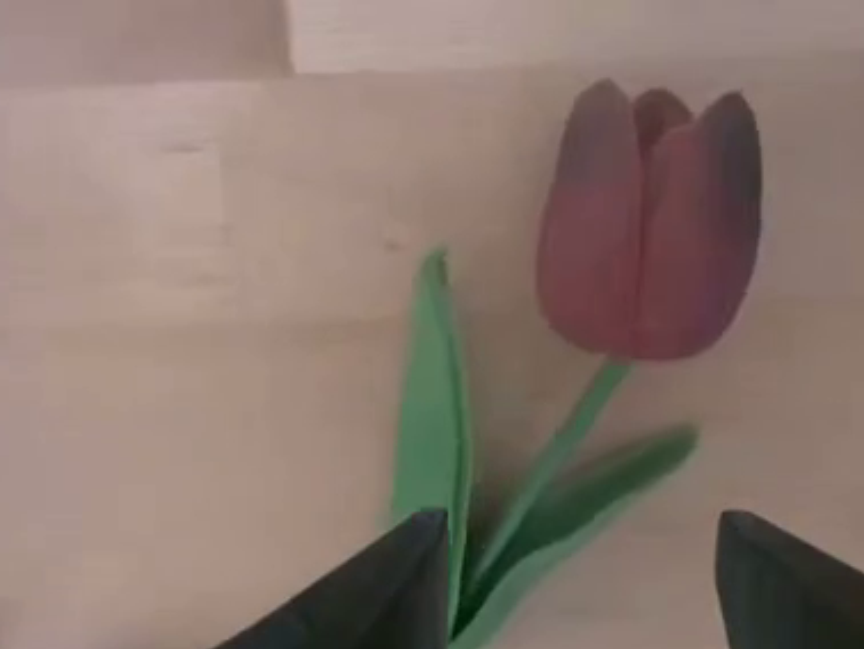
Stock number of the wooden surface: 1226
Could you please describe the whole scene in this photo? A single dark red tulip with a green stem and two green leaves lies on a pale wooden surface. Two dark gripper fingers reach in from the bottom edge, with the lower part of the flower near the left one. The image is slightly hazy and softly lit.
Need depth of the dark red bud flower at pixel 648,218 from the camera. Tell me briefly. 0.118 m or so.
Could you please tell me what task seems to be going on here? Probably picking up a flower.
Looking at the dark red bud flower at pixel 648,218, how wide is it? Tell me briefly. Just about 0.036 m.
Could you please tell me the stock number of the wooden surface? The stock number of the wooden surface is 1226.
